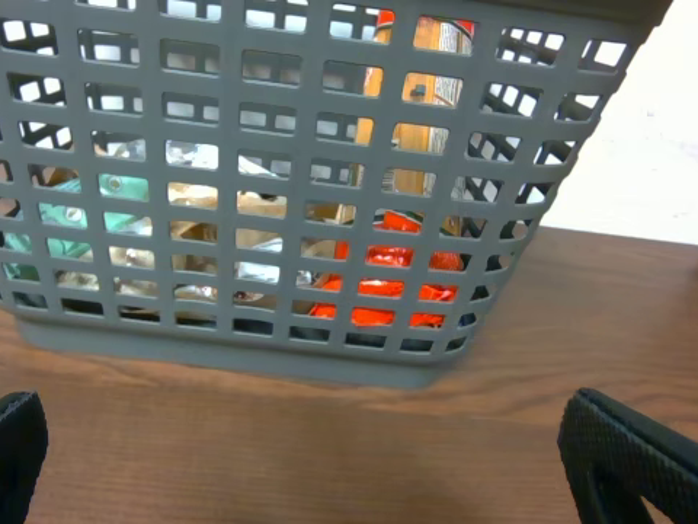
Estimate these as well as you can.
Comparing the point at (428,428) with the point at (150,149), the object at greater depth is the point at (428,428).
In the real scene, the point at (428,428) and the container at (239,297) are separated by 6 inches, point to point.
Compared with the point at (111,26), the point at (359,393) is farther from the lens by 6 inches.
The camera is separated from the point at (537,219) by 10 inches.
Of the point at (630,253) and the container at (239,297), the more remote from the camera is the point at (630,253).
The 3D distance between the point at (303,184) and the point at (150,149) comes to 3 inches.
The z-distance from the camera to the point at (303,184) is 9 inches.
